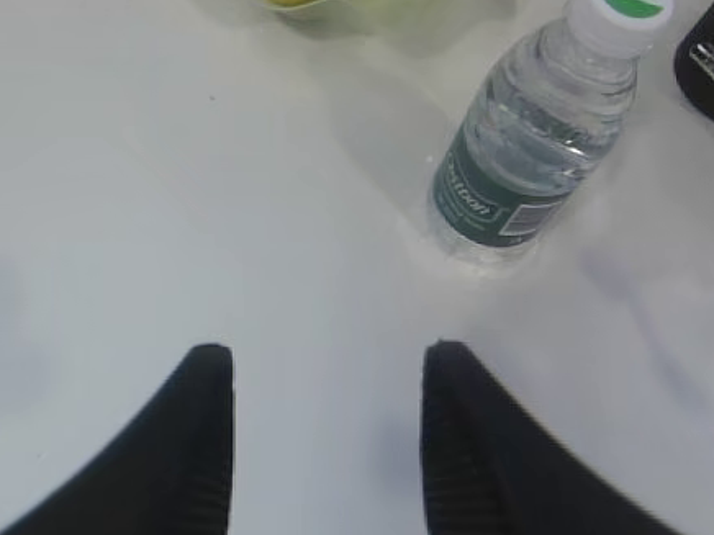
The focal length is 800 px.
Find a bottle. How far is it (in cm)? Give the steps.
Pixel: (544, 118)
Edge pixels: (498, 64), (604, 154)
Apparent size = sqrt((604 - 498)^2 + (154 - 64)^2) = 139 px
Actual size: about 5.6 cm
Depth = focal length * actual size / apparent size = 800 * 5.6 / 139 = 32.2 cm
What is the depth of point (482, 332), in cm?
39.6
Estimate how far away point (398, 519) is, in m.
0.350
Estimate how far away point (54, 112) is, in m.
0.430
